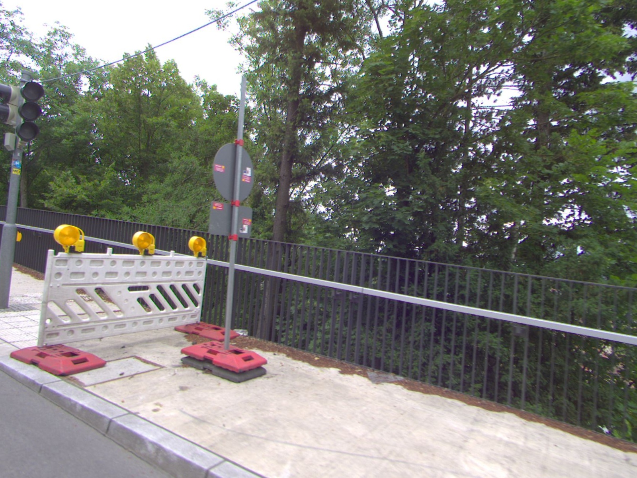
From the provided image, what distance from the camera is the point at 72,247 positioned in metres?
4.21

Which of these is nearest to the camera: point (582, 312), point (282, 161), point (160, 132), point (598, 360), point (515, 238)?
point (582, 312)

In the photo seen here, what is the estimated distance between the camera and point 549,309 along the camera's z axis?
6.10 m

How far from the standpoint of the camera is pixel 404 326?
7673 millimetres

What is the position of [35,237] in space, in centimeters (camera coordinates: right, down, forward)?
(-668, -4, 952)

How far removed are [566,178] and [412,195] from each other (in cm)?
385

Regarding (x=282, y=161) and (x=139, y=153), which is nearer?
(x=282, y=161)

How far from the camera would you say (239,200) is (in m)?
4.22

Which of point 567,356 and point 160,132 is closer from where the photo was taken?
point 567,356

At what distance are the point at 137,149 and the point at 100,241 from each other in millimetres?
14707

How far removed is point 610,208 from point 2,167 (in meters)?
25.2

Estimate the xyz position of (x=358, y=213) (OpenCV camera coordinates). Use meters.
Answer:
(0.76, -0.46, 7.36)

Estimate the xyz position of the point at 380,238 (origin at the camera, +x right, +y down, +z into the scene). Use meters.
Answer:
(1.15, -0.02, 7.33)

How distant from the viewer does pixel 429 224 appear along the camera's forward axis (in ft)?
23.9

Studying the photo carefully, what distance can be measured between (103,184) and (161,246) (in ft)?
35.1

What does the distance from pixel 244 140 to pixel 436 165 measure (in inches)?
153

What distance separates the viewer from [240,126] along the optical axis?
415cm

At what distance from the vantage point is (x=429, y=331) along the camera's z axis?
251 inches

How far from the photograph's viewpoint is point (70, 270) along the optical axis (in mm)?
4211

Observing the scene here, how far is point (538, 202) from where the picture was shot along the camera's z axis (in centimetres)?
863

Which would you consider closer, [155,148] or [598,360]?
[598,360]

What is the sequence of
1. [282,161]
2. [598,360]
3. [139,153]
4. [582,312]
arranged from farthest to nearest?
[139,153] → [282,161] → [598,360] → [582,312]

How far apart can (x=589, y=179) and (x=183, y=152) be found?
40.0 ft
